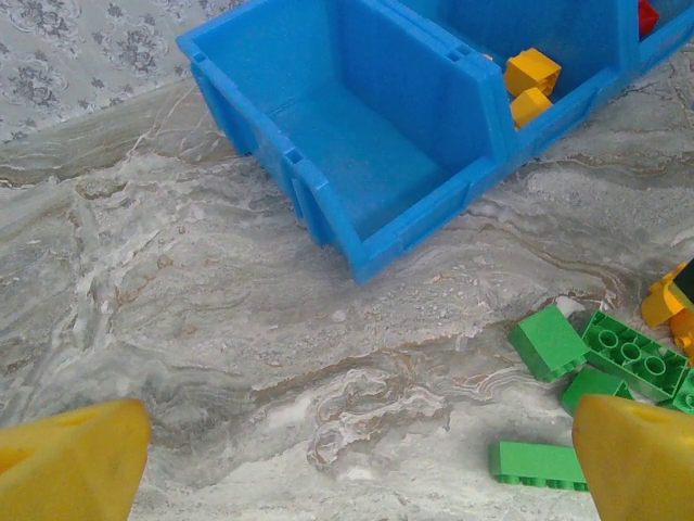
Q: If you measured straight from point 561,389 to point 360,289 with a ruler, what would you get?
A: roughly 0.17 m
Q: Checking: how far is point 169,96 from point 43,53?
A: roughly 0.12 m
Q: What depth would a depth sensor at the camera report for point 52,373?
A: roughly 0.34 m
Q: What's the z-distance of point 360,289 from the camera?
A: roughly 0.35 m
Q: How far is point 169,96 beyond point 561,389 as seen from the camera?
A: roughly 0.18 m
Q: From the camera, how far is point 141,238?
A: roughly 0.39 m
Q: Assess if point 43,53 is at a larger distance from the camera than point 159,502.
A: yep
